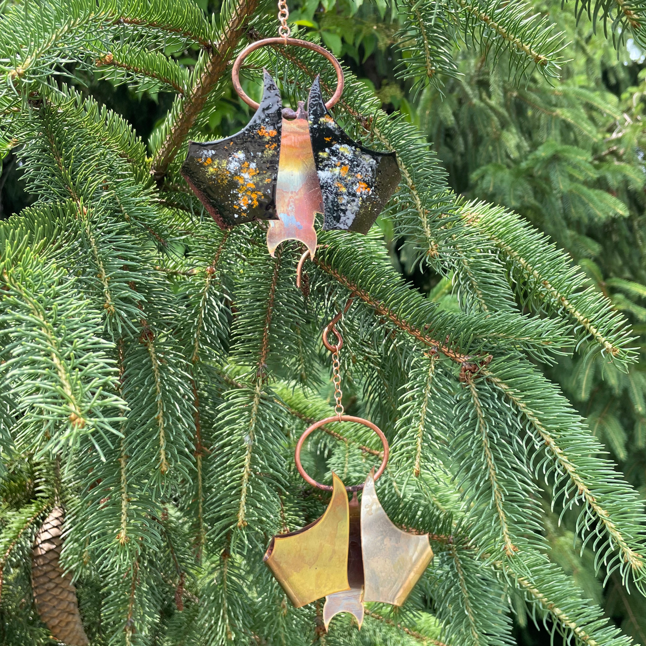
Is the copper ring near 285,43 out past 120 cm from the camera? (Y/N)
N
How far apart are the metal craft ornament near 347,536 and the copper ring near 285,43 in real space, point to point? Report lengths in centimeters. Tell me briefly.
Straight line: 32.4 cm.
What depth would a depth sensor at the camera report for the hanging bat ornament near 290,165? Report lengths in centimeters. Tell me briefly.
Its depth is about 59.7 cm.
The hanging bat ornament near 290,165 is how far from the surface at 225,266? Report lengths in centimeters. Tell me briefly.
roughly 14.6 cm
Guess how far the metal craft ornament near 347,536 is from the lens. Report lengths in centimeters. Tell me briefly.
Looks like 62.4 cm.
